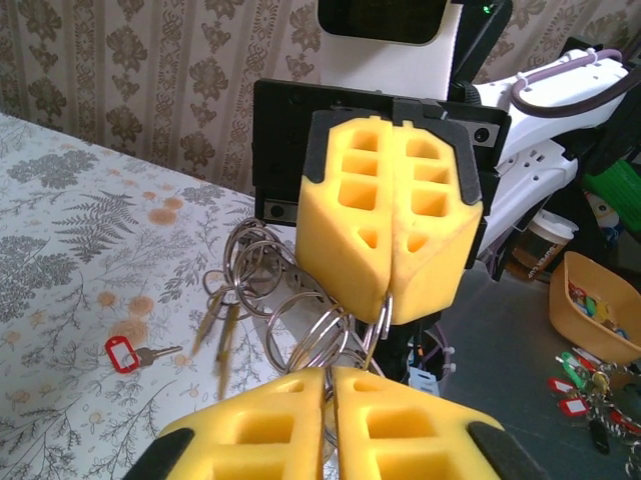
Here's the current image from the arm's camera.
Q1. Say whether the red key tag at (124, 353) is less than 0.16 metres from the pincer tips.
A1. No.

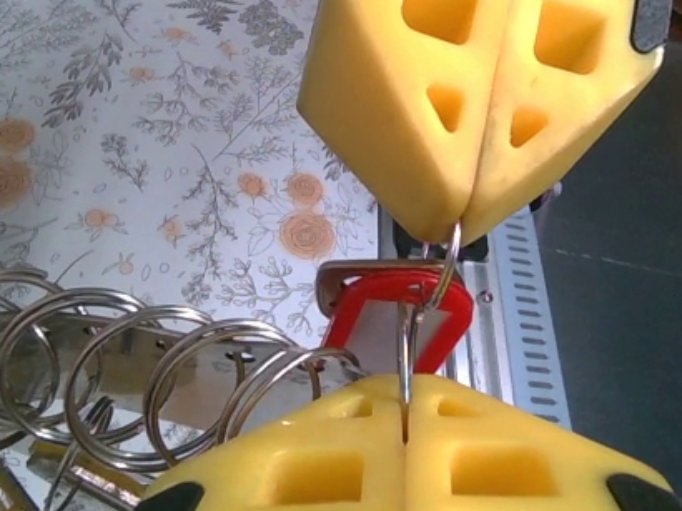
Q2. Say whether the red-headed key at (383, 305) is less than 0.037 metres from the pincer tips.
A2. Yes.

